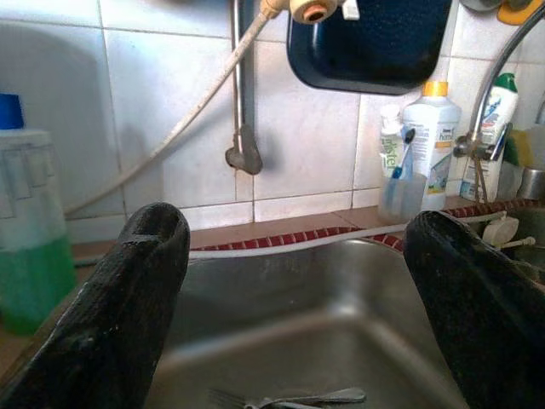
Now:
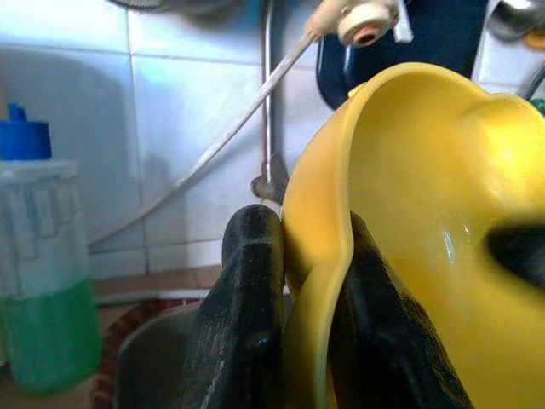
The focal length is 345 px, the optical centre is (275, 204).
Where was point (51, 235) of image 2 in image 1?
[27, 197]
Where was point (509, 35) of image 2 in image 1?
[479, 8]
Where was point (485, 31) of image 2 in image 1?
[456, 3]
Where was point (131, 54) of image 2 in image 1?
[103, 28]
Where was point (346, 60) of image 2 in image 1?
[314, 33]
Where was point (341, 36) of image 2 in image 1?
[293, 13]
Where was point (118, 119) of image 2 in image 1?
[94, 92]
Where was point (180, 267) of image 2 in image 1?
hidden
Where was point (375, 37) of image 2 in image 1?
[323, 14]
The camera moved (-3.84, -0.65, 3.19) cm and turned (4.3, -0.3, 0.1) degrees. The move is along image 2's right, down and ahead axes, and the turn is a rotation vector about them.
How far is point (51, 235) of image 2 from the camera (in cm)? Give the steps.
In image 1: (27, 197)
Lens distortion: small
With the camera's turn undone = (27, 197) rotated by (-4.3, 0.3, -0.1) degrees = (29, 223)
Shift in x = 29 - 51 = -22 px
Pixels from centre = 29 - 275 = -246 px
Depth = (focal length * move right - pixels from centre * move ahead) / shift = (345 * (-3.84) - (-246) * 3.19) / (-22) = (-1324.8 - (-784.74)) / (-22) = -540.06 / (-22) = 24.5 cm
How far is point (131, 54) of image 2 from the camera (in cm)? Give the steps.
In image 1: (103, 28)
Lens distortion: small
With the camera's turn undone = (103, 28) rotated by (-4.3, 0.3, -0.1) degrees = (111, 60)
Shift in x = 111 - 131 = -20 px
Pixels from centre = 111 - 275 = -164 px
Depth = (focal length * move right - pixels from centre * move ahead) / shift = (345 * (-3.84) - (-164) * 3.19) / (-20) = (-1324.8 - (-523.16)) / (-20) = -801.64 / (-20) = 40.1 cm
